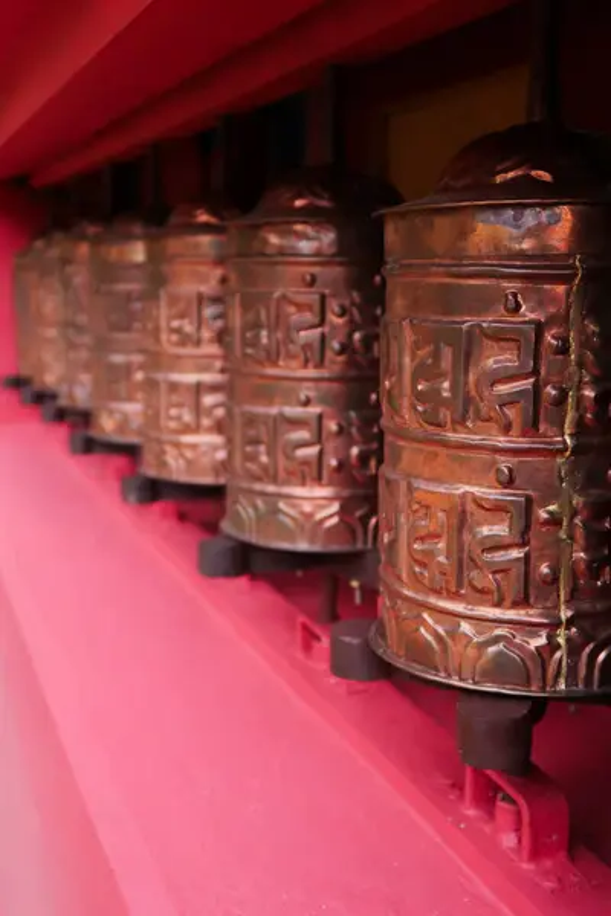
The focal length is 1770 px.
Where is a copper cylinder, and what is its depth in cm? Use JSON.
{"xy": [307, 365], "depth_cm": 149.1}
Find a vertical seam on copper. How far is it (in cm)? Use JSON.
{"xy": [567, 475], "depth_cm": 119.3}
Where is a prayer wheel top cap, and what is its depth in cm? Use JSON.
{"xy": [320, 197], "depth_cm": 148.6}
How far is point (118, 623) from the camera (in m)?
1.738
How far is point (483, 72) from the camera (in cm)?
157.8
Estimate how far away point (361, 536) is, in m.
1.498
